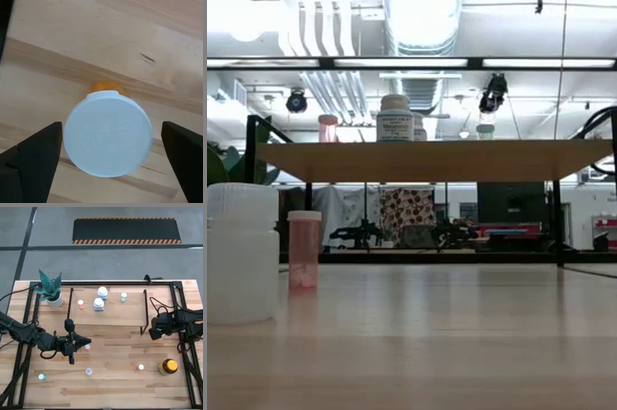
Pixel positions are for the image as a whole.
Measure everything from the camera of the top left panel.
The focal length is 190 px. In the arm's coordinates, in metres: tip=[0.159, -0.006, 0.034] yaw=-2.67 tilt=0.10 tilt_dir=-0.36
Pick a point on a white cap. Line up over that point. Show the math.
White cap: pixel (108, 134)
Where the gripper would land: (117, 132)
Error right in the image ≈ -0.005 m
Error up in the image ≈ 0.007 m
Image right, in the arm's axes = (cos(yaw), sin(yaw)) = (cos(-2.67), sin(-2.67)) = (-0.891, -0.454)
Image up, in the arm's axes = (-sin(yaw), cos(yaw)) = (0.454, -0.891)
Move = error right × image right + error up × image up = -0.005 × (-0.891, -0.454) + 0.007 × (0.454, -0.891) = (0.008, -0.004) m
Target = tip + move = (0.159, -0.006) + (0.008, -0.004) = (0.167, -0.010) m
Length of the move = √(0.008² + (-0.004)²) = 0.009 m
Lined up before the move (within 0.02 m)? 0.009 < 0.02, so yes
